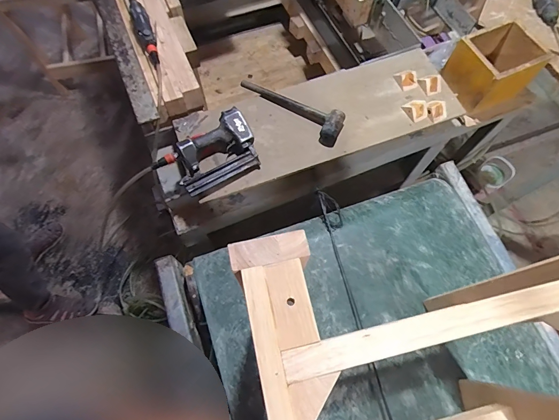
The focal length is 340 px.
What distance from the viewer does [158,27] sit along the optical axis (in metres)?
1.055

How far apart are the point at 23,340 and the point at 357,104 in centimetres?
160.4

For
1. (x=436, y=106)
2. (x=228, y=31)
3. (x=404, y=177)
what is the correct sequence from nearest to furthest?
(x=436, y=106) → (x=404, y=177) → (x=228, y=31)

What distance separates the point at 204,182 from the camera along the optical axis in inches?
34.13

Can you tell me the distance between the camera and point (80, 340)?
4.668 feet

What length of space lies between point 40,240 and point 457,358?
1612 millimetres

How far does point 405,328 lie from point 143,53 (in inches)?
41.72

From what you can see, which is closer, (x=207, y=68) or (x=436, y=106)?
(x=436, y=106)

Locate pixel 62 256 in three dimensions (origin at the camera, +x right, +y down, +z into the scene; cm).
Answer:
(-94.7, 20.2, 148.3)

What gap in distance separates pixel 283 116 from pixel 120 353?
1.202m

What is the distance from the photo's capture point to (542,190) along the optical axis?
5.452ft

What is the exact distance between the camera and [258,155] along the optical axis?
0.921m

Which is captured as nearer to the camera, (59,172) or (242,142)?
(242,142)

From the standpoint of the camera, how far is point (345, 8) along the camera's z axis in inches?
48.26

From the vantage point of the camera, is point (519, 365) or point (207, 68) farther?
point (207, 68)

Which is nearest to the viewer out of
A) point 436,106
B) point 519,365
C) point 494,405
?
point 494,405

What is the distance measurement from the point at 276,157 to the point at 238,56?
1.064 meters

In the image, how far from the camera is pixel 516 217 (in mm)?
1672

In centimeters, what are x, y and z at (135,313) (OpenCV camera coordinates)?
(-60.3, 43.4, 142.2)

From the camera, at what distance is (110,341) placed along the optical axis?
143.3 centimetres

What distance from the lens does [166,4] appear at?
1111 millimetres

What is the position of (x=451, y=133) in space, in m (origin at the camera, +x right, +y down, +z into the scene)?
(0.553, -0.245, 1.090)

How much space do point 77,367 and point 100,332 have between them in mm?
198
